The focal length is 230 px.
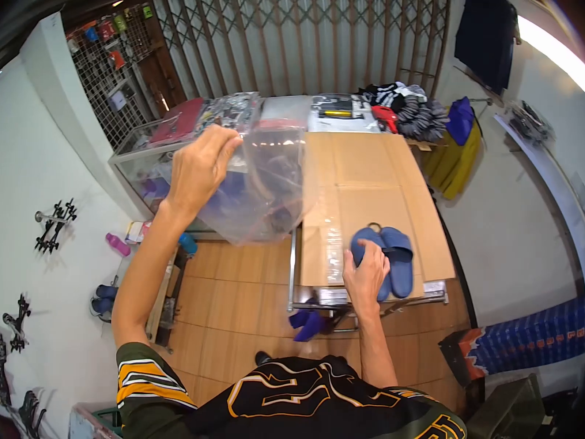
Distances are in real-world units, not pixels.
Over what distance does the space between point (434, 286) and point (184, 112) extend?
4.488 feet

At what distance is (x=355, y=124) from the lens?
104.7cm

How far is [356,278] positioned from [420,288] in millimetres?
304

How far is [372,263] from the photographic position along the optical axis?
434mm

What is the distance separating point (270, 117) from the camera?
4.018 ft

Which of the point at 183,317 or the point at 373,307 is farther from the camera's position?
the point at 183,317

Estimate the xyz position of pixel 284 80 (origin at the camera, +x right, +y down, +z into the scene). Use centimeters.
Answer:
(-6.4, -134.3, 187.5)

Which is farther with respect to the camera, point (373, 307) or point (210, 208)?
point (210, 208)

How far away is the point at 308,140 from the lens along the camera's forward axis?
0.963 m

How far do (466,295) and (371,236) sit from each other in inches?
56.44

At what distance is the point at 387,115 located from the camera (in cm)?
101.7

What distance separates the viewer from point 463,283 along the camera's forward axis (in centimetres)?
135.2

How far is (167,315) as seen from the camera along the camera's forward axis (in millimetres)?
1333

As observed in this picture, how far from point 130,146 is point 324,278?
1550mm

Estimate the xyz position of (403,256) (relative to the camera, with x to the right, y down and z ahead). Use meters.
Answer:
(0.320, 0.104, 0.584)

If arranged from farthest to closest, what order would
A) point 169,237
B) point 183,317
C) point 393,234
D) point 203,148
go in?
point 183,317, point 393,234, point 169,237, point 203,148

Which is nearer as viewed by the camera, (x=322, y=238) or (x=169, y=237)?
(x=169, y=237)

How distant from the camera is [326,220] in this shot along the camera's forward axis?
731 millimetres

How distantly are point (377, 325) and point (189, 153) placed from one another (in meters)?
0.447

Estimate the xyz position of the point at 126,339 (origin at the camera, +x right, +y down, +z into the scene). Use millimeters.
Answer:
(-270, 197, 255)

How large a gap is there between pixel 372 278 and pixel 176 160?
16.03 inches

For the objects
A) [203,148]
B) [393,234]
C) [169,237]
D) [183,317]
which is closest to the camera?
[203,148]

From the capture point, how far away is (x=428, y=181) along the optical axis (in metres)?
1.648
